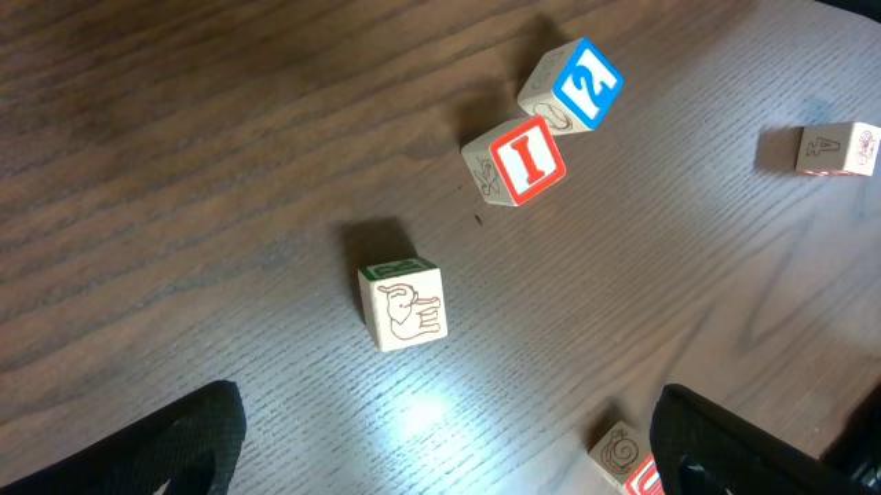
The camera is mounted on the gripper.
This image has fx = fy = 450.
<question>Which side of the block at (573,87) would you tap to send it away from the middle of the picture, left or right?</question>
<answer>Left</answer>
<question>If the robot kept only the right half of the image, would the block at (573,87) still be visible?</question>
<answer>Yes</answer>
